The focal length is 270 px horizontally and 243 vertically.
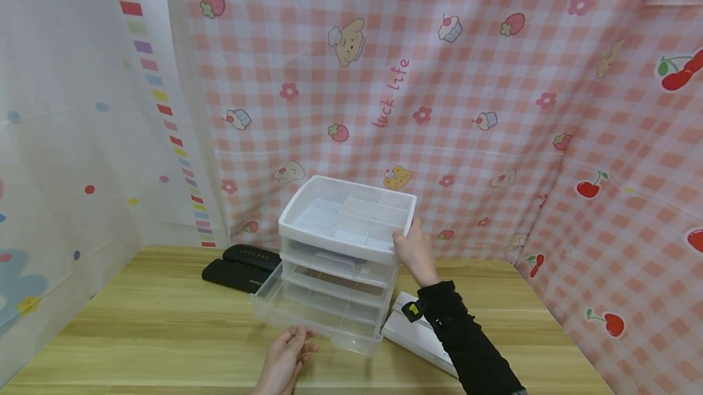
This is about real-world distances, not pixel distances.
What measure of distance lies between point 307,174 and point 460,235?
0.435 meters

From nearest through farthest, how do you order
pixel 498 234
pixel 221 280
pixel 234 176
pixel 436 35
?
pixel 436 35
pixel 234 176
pixel 221 280
pixel 498 234

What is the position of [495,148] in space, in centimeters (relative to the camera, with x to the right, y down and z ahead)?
(30.6, -11.8, 59.4)

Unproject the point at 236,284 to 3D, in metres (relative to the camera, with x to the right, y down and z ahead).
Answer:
(-0.268, 0.221, 0.626)

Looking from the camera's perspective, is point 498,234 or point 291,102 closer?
point 291,102

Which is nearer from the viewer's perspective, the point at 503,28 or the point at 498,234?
the point at 503,28

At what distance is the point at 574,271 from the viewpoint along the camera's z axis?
1.930 ft

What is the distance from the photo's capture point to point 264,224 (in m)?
0.696

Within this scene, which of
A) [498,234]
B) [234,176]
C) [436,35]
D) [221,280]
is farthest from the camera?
[498,234]

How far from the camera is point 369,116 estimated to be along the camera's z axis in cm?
55.3

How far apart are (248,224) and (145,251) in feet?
0.866

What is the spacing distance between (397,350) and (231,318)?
33.4 cm

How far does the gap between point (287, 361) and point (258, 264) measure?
1.024 ft

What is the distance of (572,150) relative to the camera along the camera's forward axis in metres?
0.590

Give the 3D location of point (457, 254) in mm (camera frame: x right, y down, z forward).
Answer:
(292, 179, 779)

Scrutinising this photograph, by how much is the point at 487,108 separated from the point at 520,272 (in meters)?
0.506

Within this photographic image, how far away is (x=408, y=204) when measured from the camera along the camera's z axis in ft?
1.840

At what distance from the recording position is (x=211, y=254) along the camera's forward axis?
69.1 cm

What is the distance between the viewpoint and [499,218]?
2.327 feet

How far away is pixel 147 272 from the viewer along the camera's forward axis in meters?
0.636

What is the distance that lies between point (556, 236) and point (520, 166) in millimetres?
210

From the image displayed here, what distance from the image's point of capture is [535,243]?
0.711 m
